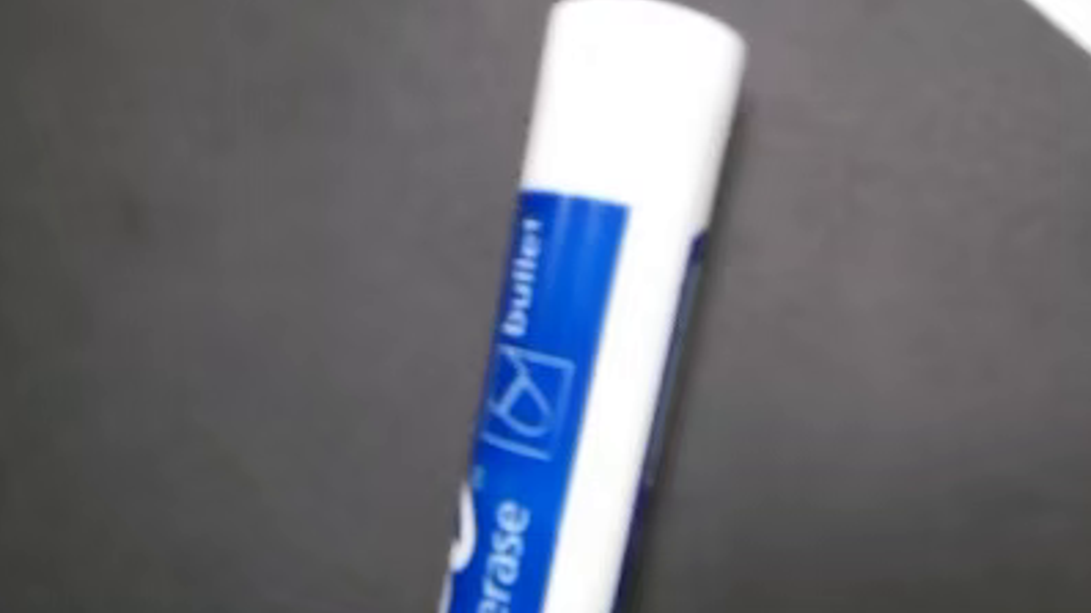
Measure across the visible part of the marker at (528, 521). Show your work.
Real span ~ 1.6 cm
Edges: (460, 509), (633, 541)
Span in pixels = sqrt((633 - 460)**2 + (541 - 509)**2) = 176 px
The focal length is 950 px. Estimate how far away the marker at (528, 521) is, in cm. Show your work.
Depth = focal length * real span / span in pixels = 950 * 1.6 / 176 = 8.6 cm
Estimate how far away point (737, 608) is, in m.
0.09
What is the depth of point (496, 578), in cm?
8.2
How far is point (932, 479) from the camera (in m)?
0.09
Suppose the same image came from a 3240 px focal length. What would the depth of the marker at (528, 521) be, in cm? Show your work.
Depth = focal length * real span / span in pixels = 3240 * 1.6 / 176 = 29.5 cm
